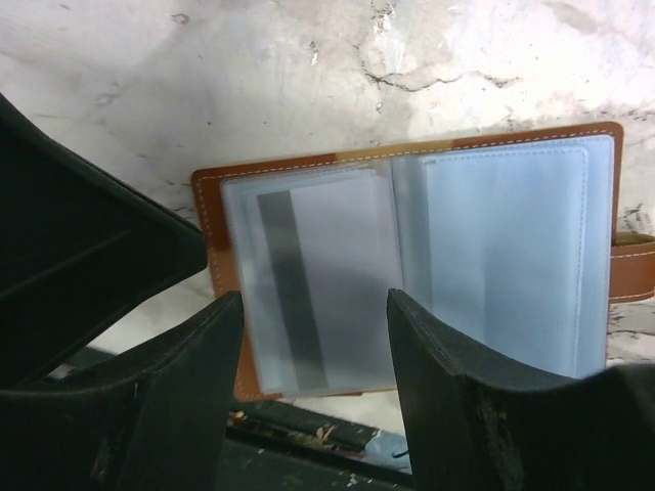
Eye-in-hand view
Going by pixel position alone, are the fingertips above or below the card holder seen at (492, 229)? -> below
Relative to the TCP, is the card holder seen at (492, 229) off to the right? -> yes
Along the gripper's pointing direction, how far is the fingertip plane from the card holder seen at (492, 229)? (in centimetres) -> about 1.7 cm
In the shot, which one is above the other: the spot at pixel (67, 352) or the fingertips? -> the fingertips
